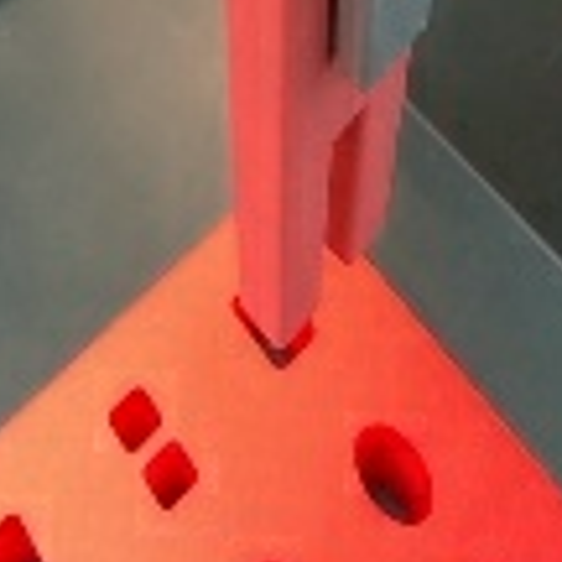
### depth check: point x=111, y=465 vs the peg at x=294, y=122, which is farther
point x=111, y=465

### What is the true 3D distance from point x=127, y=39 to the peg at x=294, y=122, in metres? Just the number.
0.393

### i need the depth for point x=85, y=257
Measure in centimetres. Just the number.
44.9

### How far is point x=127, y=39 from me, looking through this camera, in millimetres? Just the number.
510

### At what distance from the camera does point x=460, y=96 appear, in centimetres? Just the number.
46.6

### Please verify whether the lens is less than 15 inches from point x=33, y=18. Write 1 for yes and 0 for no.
0

